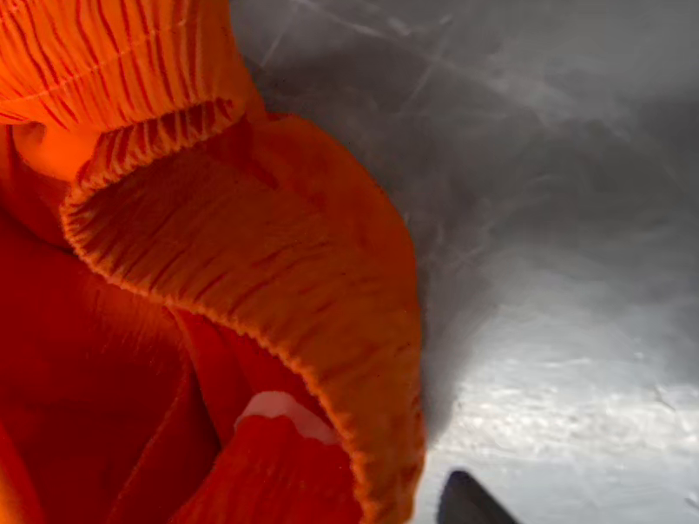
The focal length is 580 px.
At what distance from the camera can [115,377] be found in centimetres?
18.0

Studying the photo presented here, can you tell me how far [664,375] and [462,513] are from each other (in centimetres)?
7.0

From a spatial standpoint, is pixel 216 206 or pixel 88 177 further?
pixel 216 206

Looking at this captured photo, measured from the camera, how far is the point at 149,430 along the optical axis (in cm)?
17.6

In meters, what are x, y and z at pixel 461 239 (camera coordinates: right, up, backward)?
(0.025, 0.006, -0.153)

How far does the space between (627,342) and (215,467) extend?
9.4 centimetres

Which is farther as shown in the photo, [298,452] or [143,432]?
[143,432]

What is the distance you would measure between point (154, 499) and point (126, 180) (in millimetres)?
84

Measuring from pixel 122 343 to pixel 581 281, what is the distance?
0.415 ft

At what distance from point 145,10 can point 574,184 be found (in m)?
0.096

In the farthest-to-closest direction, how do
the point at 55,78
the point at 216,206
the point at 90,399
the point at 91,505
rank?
the point at 90,399, the point at 91,505, the point at 216,206, the point at 55,78

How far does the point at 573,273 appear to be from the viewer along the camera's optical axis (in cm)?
14.6

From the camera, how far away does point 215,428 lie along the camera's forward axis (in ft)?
0.569

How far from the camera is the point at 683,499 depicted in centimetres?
15.3

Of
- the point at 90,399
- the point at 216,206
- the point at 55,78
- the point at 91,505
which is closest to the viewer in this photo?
the point at 55,78

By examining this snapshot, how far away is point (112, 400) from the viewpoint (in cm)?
17.9

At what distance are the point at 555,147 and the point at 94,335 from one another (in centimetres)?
14.0

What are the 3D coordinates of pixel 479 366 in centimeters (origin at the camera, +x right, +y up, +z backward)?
(2.9, -2.2, -16.1)

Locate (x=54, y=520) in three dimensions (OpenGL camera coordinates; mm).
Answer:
(-78, -64, -150)

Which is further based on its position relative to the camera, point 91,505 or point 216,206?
point 91,505

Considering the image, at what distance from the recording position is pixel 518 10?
13.2 cm

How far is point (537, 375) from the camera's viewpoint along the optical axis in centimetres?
15.6

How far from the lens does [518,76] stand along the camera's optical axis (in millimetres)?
137
